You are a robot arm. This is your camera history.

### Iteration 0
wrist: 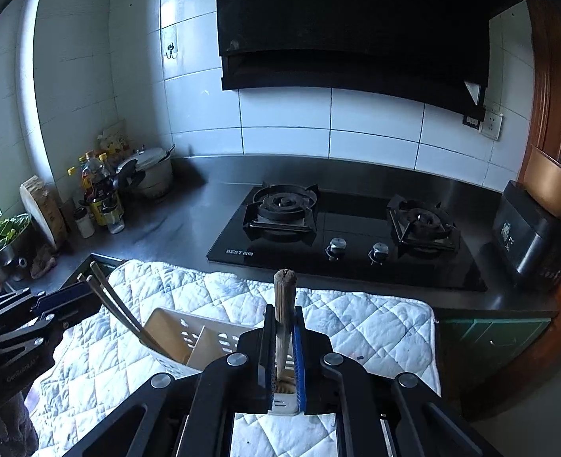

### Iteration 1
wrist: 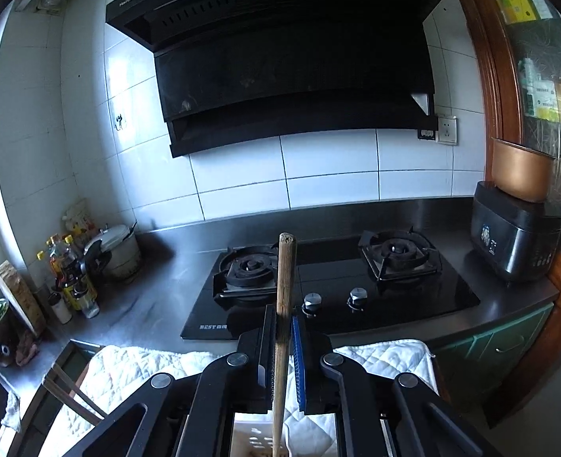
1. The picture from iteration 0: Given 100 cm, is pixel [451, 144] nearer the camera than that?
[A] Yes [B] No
[A] Yes
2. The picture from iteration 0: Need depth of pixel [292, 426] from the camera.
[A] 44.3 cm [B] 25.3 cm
[B] 25.3 cm
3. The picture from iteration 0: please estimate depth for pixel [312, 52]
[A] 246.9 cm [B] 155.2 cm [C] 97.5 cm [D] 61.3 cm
[D] 61.3 cm
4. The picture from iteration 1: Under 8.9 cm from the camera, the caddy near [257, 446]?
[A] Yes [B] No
[B] No
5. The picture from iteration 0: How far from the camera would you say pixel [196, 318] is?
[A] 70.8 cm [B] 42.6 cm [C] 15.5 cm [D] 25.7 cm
[D] 25.7 cm
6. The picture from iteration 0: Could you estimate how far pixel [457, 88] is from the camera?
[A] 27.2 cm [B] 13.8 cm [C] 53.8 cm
[C] 53.8 cm
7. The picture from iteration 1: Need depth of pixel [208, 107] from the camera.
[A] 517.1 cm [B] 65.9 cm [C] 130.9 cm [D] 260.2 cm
[B] 65.9 cm
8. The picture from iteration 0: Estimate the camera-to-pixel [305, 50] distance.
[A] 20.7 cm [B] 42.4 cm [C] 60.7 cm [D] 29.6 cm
[C] 60.7 cm
